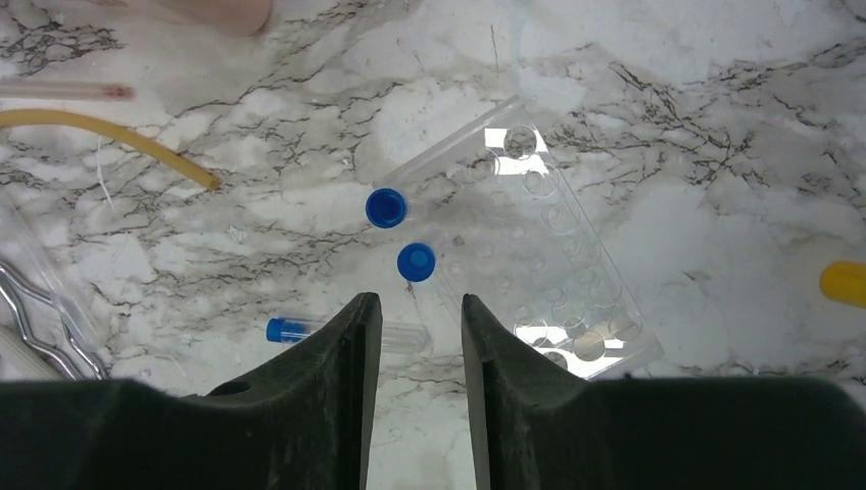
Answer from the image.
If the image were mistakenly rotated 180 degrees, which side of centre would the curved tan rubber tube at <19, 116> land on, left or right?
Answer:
right
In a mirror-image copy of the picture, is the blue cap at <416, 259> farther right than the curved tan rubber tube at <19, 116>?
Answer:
no
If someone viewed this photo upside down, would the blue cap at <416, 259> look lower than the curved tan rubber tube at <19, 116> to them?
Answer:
no
